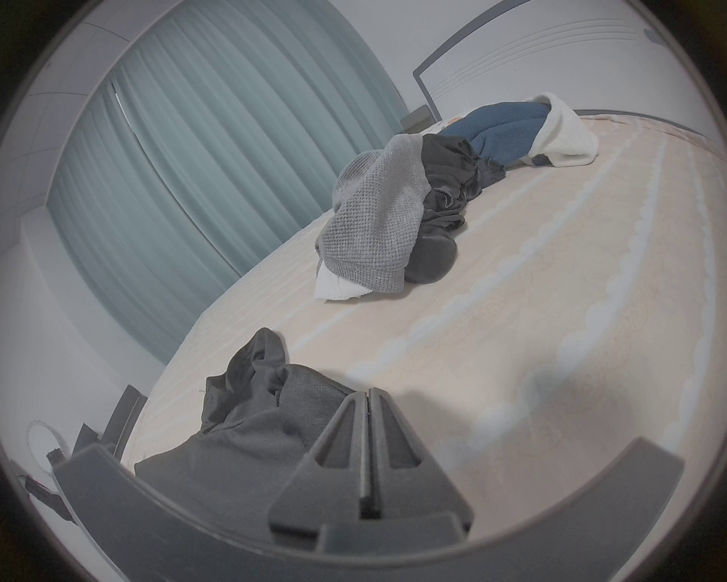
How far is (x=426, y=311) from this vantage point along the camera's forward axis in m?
0.151

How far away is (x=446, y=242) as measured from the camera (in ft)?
0.538

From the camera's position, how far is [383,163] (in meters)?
0.161

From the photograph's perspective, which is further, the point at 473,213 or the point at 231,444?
the point at 473,213

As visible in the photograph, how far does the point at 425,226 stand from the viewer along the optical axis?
0.171 metres

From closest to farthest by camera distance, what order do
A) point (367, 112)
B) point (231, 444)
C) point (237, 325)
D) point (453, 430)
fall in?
point (453, 430)
point (231, 444)
point (237, 325)
point (367, 112)

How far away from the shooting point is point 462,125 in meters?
0.230

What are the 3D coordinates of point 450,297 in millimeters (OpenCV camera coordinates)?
(69, 5, 148)

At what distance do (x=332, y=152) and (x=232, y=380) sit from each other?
4.684 ft

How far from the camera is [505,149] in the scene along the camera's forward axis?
8.69 inches

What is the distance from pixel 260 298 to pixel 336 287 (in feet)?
1.147

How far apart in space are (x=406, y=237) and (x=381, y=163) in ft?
0.252

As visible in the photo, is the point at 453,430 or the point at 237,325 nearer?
the point at 453,430

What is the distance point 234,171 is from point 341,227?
1.447m

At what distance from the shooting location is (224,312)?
0.643 m

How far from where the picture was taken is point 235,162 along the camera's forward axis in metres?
1.030

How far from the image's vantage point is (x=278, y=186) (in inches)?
46.42

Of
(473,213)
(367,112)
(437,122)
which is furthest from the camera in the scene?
(367,112)

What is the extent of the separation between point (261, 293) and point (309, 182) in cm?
104.0

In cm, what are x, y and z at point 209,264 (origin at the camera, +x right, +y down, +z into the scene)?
(-120.6, -20.6, 129.4)

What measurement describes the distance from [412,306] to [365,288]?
0.045 meters

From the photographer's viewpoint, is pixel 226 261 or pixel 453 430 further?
pixel 226 261

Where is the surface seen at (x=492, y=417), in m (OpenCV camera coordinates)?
(0.064, 0.062, 0.076)
